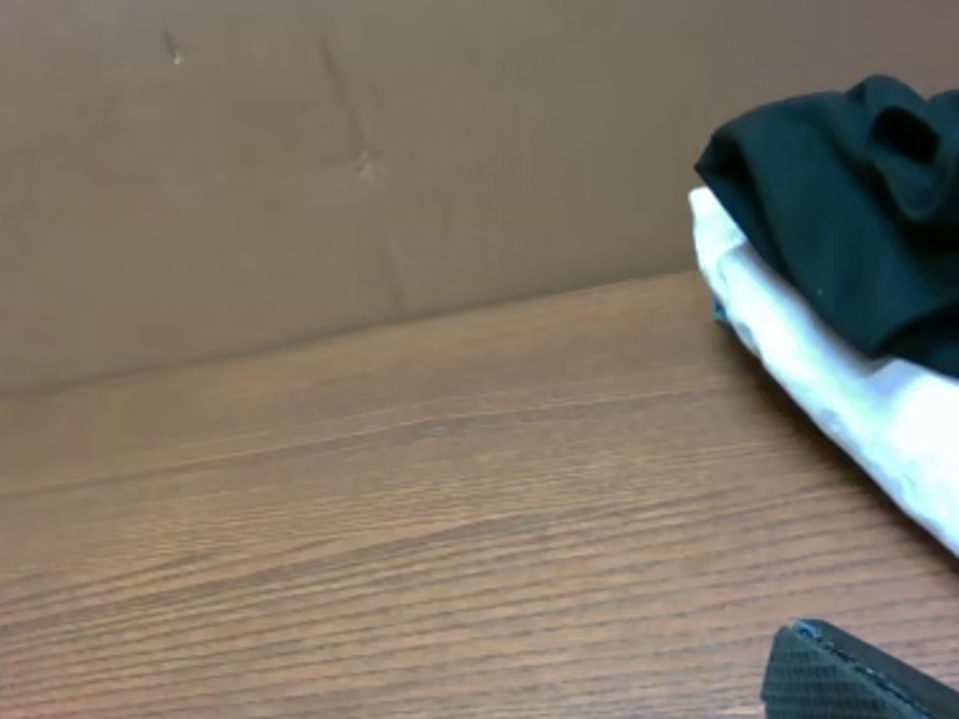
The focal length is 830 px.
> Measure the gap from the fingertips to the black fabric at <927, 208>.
30.9 cm
